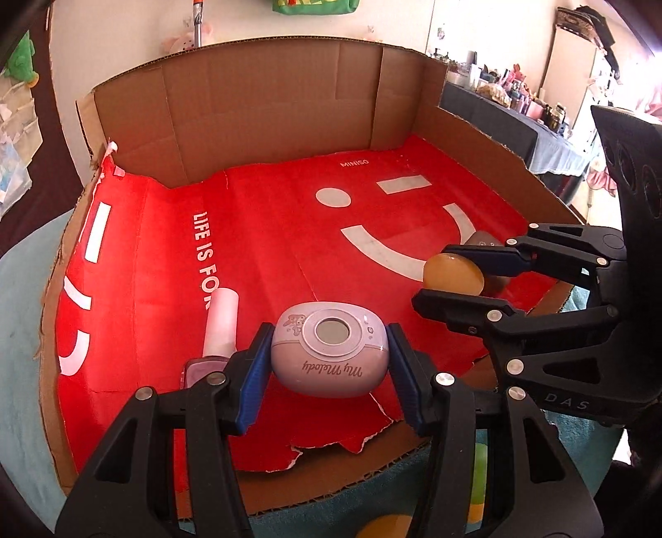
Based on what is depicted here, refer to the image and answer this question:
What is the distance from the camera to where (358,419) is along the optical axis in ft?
0.35

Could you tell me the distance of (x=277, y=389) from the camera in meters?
0.12

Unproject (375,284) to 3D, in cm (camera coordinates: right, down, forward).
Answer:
(3.0, 1.4, 16.5)

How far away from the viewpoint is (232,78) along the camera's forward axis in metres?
0.17

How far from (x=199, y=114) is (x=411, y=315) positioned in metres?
0.24

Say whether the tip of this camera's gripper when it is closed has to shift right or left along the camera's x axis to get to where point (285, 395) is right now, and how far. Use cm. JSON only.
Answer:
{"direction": "left", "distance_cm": 2.2}

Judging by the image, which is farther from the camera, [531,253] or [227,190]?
[227,190]

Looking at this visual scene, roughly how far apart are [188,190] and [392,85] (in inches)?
9.72

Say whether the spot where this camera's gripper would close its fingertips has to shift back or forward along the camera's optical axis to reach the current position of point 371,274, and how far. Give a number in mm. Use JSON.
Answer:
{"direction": "forward", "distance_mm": 40}

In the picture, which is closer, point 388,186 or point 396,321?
point 396,321

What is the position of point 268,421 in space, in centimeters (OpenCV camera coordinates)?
(-3.0, 7.8, 10.6)

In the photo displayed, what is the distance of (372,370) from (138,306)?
138mm

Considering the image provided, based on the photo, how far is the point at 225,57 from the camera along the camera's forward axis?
0.488ft

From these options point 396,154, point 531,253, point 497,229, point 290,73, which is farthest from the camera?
point 396,154

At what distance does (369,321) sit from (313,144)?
8.64 inches

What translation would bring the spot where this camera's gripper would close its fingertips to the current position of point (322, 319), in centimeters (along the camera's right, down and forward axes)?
(-0.2, -1.1, -2.4)

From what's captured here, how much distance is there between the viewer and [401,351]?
0.307ft

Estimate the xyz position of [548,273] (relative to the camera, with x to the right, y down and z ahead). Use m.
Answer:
(0.135, 0.006, 0.113)

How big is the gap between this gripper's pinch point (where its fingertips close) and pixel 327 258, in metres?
0.06

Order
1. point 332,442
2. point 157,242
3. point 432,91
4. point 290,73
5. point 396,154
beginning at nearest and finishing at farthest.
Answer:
point 332,442, point 157,242, point 290,73, point 432,91, point 396,154

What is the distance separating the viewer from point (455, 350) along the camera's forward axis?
5.37 inches

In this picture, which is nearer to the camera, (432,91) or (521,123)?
(432,91)

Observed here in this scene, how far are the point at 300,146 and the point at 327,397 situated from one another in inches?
9.58

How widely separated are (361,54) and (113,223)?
0.892 feet

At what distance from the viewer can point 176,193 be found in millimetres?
214

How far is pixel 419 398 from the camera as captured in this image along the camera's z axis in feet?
0.23

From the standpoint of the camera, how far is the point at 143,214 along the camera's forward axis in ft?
0.55
